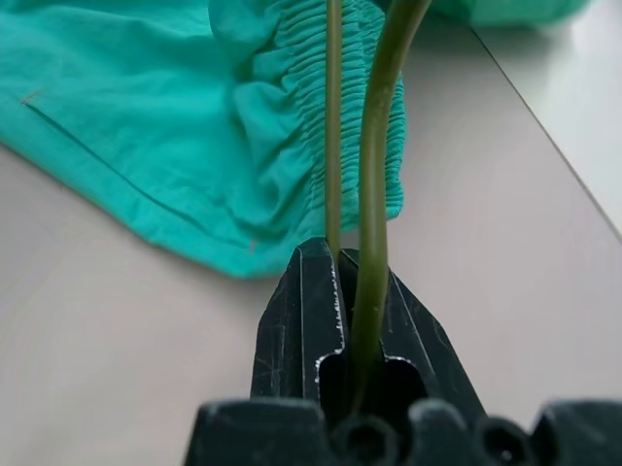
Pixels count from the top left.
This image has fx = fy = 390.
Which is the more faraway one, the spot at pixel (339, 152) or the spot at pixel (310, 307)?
For the spot at pixel (339, 152) versus the spot at pixel (310, 307), the deeper object is the spot at pixel (339, 152).
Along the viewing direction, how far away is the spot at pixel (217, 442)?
The camera depth at the spot at pixel (217, 442) is 4.3 cm.
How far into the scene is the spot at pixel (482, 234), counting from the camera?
The camera sees the spot at pixel (482, 234) at a depth of 20.3 cm.
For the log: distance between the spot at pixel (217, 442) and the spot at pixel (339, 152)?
Measured in 3D, the distance from the spot at pixel (217, 442) to the spot at pixel (339, 152) is 7.1 cm.
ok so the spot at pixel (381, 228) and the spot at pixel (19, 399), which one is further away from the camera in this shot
Seen from the camera, of the spot at pixel (381, 228) and the spot at pixel (19, 399) the further one is the spot at pixel (19, 399).
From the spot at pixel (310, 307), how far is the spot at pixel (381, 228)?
distance from the spot at pixel (310, 307) to the spot at pixel (381, 228) is roughly 1.8 cm
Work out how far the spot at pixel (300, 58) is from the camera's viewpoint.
The camera depth at the spot at pixel (300, 58) is 11.5 cm.
